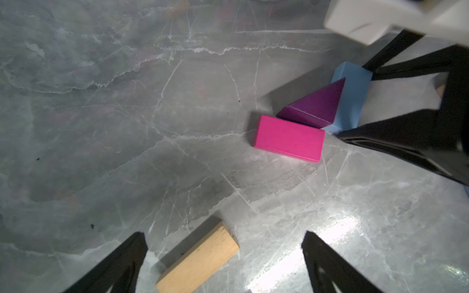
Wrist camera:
What is the longest measurement of the magenta block at <289, 138>? Reply in plain English. The estimated length of the magenta block at <289, 138> is 6.2 cm.
Distance of the magenta block at <289, 138> from the lens? Reply in plain English. In this image, the depth of the magenta block at <289, 138> is roughly 15.2 cm.
